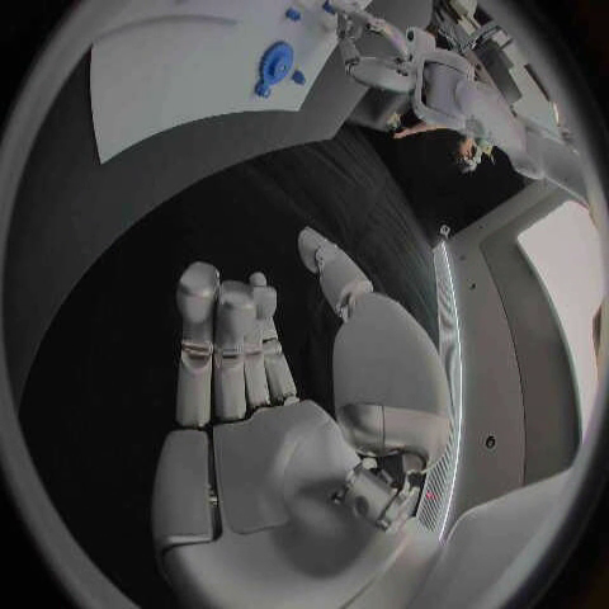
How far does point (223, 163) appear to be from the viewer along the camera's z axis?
0.917 feet

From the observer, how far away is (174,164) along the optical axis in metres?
0.180

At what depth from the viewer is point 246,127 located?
0.247m

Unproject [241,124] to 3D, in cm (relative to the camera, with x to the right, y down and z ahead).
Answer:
(-10.1, -25.4, 23.1)

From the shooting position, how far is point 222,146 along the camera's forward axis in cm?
23.9

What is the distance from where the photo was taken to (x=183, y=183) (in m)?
0.226

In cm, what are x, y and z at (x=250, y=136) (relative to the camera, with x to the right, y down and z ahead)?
(-9.8, -27.2, 27.6)

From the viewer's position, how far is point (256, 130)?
0.275 meters

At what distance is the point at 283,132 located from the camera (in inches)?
14.05

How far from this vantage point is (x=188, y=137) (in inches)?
6.53

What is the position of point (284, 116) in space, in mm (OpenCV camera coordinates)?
(-32, -342, 300)

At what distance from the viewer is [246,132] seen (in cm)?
25.8

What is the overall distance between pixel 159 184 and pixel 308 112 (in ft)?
1.311
